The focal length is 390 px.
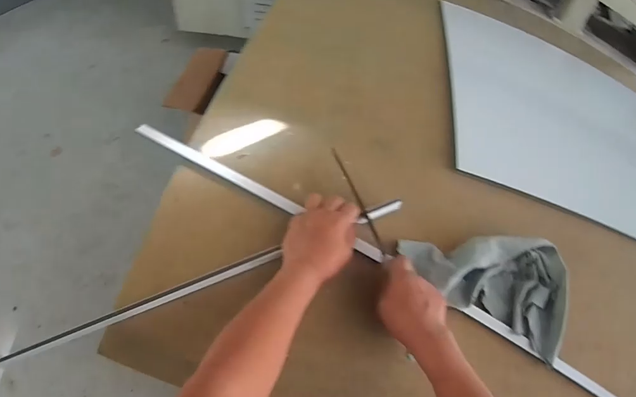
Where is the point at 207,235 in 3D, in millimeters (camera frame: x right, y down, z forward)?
(-150, 50, 516)

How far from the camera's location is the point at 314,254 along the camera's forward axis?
0.457 m

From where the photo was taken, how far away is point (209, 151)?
1.968 ft

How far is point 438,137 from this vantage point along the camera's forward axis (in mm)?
635

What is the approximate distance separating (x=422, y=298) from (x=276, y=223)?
228mm

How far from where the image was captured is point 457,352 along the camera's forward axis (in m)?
0.372

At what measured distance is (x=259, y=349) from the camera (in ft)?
1.061

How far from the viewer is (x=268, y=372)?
0.319 meters

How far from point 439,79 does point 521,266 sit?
0.368 metres

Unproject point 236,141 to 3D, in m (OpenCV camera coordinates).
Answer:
(-0.128, -0.092, 0.609)

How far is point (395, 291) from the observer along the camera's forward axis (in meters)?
0.436

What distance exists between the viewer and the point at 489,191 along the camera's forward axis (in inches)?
24.01

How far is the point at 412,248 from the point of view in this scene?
1.741 ft

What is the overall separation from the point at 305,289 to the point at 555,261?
1.374 ft

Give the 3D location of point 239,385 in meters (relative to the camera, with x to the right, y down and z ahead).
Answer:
(-0.061, 0.147, 0.278)
